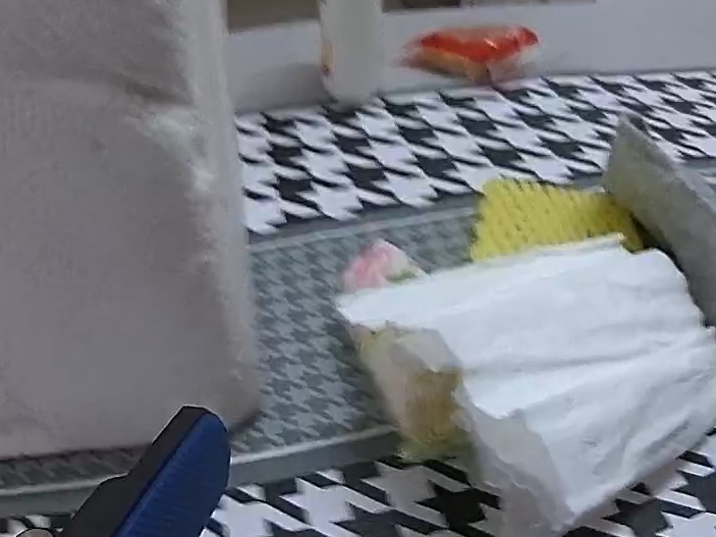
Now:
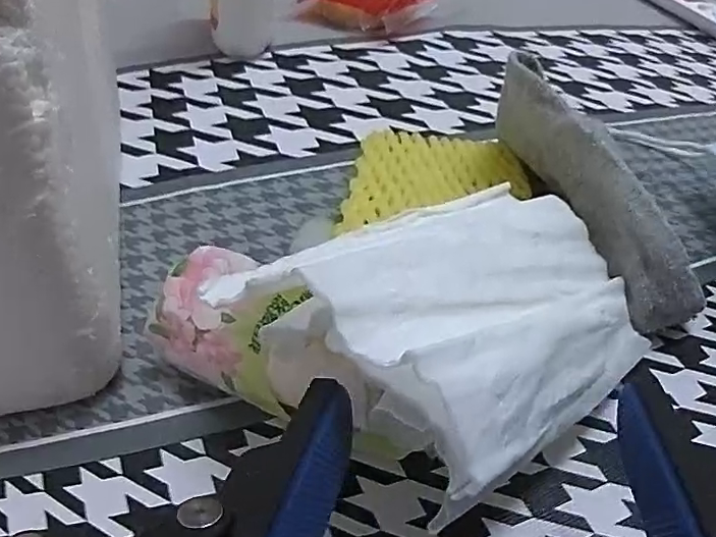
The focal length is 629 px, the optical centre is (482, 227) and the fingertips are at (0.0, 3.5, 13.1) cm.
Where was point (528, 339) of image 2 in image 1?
[620, 392]
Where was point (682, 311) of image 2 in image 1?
out of view
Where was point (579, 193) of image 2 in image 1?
[682, 243]
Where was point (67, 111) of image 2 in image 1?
[219, 177]
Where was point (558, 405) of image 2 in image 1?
[653, 445]
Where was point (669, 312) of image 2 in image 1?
out of view
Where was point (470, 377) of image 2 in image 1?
[566, 427]
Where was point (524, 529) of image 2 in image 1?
out of view
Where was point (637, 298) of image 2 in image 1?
out of view
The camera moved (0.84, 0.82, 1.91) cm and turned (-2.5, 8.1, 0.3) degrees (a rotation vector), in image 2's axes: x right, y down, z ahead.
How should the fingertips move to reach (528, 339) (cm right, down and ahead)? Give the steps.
In image 1: (620, 392)
Lens distortion: too large to triangulate
Estimated depth ≈ 13.3 cm
Right of the camera = (x - centre x) · depth / focal length = (528 - 482) · 13.3 / 629 = 1.0 cm
Down from the camera = (y - centre y) · depth / focal length = (339 - 227) · 13.3 / 629 = 2.4 cm
Offset = (right, down, depth) - fingertips = (1.0, 2.4, 13.3) - (0.0, 3.5, 13.1) = (1.0, -1.1, 0.2) cm
Between the fingers? maybe
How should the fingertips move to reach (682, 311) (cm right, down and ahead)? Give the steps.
In image 1: out of view, so can't triangulate
Estimated depth ≈ 19.5 cm
Right of the camera ≈ 6.5 cm
Down from the camera ≈ 2.7 cm
Offset = (right, down, depth) - fingertips = (6.5, 2.7, 19.5) - (0.0, 3.5, 13.1) = (6.5, -0.8, 6.4) cm
Between the fingers? no
